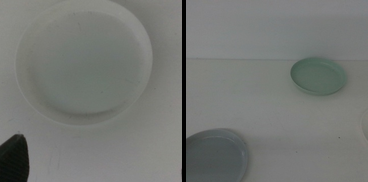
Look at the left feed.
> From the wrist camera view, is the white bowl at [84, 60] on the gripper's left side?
Yes
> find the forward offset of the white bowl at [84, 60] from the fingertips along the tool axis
10.2in
